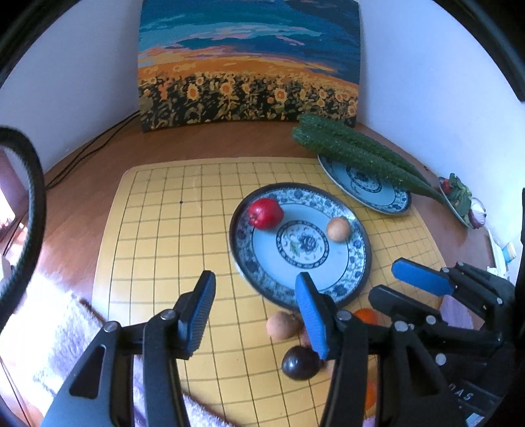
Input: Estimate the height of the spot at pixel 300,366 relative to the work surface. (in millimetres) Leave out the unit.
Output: 26
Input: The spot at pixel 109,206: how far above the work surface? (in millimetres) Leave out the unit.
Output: 0
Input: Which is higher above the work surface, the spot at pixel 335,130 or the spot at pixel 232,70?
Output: spot at pixel 232,70
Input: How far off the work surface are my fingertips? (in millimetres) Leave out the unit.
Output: 45
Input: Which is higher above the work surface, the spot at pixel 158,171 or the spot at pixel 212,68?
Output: spot at pixel 212,68
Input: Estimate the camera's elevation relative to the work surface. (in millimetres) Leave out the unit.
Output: 170
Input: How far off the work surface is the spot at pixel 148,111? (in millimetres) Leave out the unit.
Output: 39
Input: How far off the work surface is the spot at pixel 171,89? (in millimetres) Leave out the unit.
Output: 73
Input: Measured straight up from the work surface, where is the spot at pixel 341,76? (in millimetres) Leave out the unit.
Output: 122
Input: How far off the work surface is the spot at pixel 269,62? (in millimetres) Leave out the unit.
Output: 122
